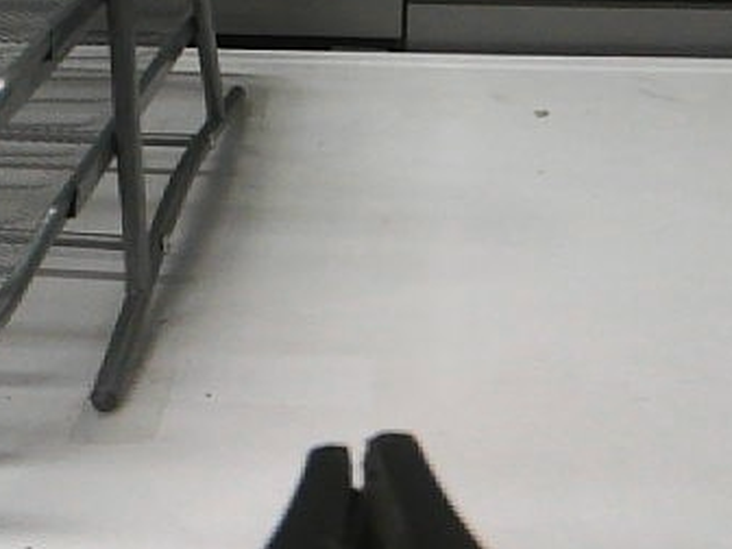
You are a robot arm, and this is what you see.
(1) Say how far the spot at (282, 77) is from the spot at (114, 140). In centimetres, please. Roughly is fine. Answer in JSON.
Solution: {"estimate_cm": 25}
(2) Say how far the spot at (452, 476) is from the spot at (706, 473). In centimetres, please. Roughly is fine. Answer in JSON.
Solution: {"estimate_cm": 8}
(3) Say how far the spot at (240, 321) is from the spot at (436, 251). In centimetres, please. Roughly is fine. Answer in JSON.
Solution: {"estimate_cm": 10}
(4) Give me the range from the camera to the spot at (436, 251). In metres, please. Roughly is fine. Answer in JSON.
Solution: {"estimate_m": 0.48}
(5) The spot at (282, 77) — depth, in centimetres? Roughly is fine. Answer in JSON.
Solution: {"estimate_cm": 65}
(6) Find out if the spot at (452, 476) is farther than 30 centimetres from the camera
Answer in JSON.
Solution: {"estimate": true}
